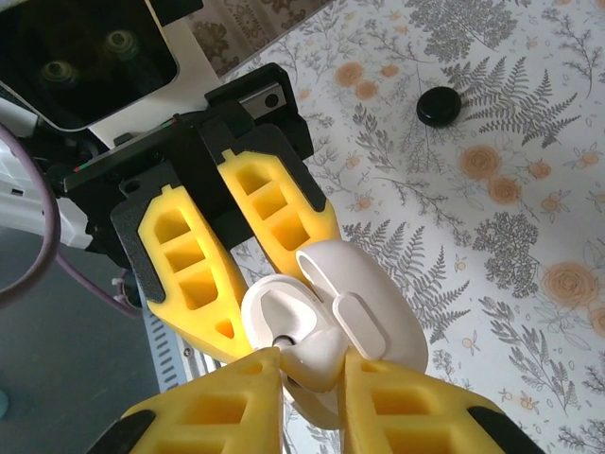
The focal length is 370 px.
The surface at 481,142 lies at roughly 40.2 centimetres from the camera.
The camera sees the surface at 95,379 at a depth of 45.1 centimetres.
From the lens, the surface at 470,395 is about 6.7 centimetres away.
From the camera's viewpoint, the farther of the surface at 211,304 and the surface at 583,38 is the surface at 583,38.
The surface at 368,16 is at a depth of 52.8 centimetres.
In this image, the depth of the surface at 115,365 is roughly 46.2 centimetres.
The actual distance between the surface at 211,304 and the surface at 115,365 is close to 43.9 centimetres.
